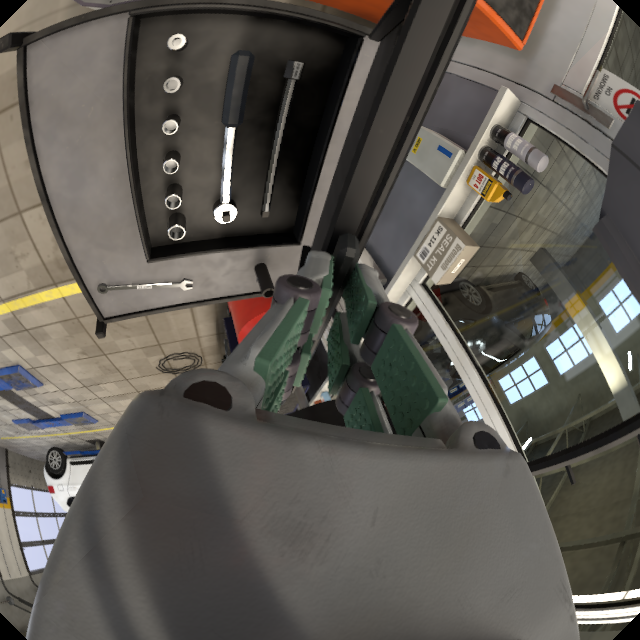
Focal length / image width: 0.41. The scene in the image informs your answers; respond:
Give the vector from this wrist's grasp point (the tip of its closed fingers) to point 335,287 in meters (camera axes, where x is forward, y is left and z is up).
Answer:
(0.006, -0.003, 0.015)

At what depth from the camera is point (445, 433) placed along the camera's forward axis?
0.053 metres

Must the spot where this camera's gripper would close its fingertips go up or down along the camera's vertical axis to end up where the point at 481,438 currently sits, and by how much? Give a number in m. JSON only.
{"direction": "down", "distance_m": 0.028}

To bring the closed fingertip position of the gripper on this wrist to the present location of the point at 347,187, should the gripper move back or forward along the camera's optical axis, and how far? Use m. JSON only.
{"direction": "back", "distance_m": 0.021}

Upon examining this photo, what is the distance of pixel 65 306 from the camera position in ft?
4.214

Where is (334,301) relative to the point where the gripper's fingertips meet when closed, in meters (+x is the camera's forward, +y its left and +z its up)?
(0.015, -0.003, 0.008)

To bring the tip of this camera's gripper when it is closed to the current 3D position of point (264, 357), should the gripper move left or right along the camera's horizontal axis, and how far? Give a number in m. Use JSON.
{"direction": "left", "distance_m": 0.016}

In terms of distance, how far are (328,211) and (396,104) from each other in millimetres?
240

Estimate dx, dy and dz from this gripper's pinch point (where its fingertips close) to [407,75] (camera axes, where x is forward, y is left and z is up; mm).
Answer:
(-65, -28, 90)

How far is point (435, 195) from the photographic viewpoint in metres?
0.909

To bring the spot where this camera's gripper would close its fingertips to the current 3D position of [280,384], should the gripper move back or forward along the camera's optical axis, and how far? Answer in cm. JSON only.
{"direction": "back", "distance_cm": 4.2}

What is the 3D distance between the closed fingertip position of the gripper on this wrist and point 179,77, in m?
0.327

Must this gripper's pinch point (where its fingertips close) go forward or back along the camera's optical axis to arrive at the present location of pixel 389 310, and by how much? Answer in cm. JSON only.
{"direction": "back", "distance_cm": 4.1}

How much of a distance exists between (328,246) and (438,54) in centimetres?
11.0

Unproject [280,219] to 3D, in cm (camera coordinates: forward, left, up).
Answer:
(44.9, 7.2, 18.3)

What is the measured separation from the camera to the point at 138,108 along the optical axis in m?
0.193

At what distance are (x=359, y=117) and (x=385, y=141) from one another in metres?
0.193

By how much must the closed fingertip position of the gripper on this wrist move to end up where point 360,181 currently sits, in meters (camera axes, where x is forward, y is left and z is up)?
(-0.024, -0.013, 0.060)

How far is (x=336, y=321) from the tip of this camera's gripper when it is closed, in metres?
0.014

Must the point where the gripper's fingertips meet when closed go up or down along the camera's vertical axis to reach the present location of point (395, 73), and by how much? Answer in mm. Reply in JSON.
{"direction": "up", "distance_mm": 90}
